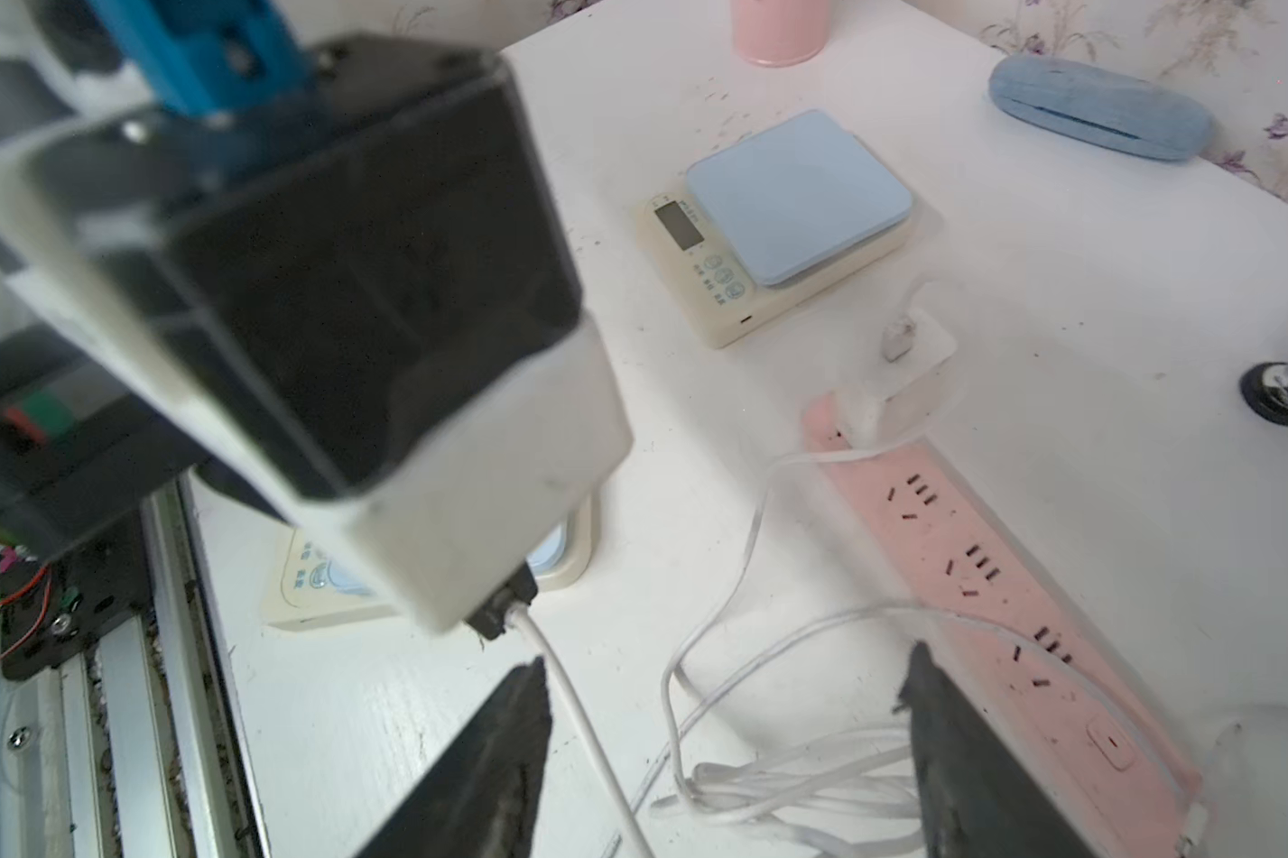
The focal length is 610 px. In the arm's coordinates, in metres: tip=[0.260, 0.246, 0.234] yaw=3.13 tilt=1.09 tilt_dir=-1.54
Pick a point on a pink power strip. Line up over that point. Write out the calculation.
Pink power strip: pixel (958, 563)
Going straight down, the gripper lands at: (757, 785)
Gap right in the image ≈ 0.101 m
Gap up in the image ≈ 0.083 m
Image right, in the arm's axes = (cos(yaw), sin(yaw)) = (cos(3.13), sin(3.13)) = (-1.000, 0.012)
Image up, in the arm's axes = (-sin(yaw), cos(yaw)) = (-0.012, -1.000)
Move = gap right × image right + gap up × image up = 0.101 × (-1.000, 0.012) + 0.083 × (-0.012, -1.000) = (-0.102, -0.082) m
Target = tip + move = (0.260, 0.246) + (-0.102, -0.082) = (0.158, 0.164) m
Distance to move = √((-0.102)² + (-0.082)²) = 0.131 m
Lined up before the move (within 0.02 m)? 0.131 ≥ 0.02, so no
